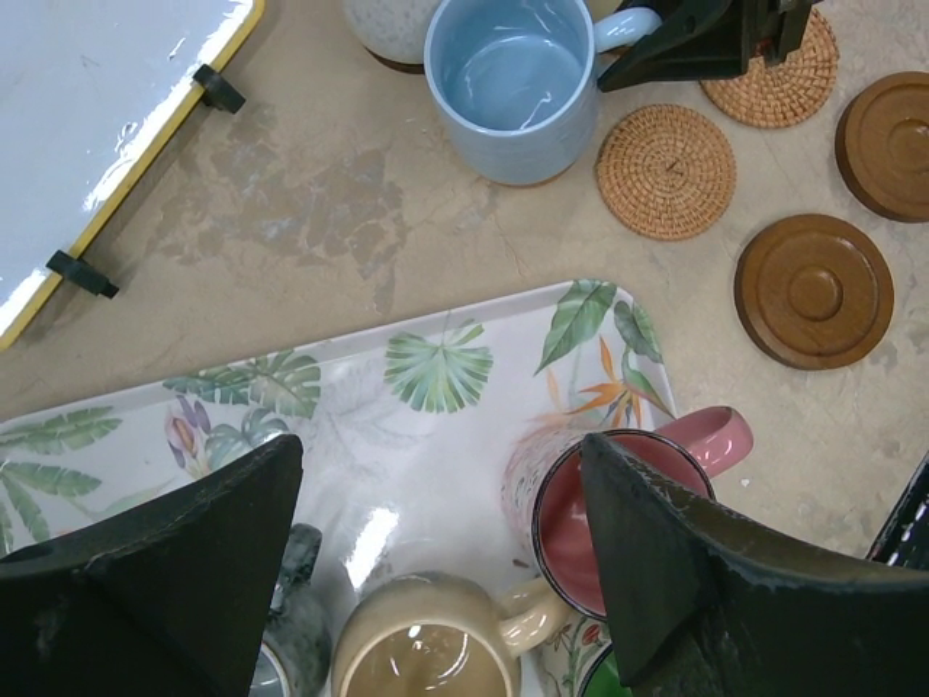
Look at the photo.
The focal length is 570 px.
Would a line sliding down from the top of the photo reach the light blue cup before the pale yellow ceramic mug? yes
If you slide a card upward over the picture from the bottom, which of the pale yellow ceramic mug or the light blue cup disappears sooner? the pale yellow ceramic mug
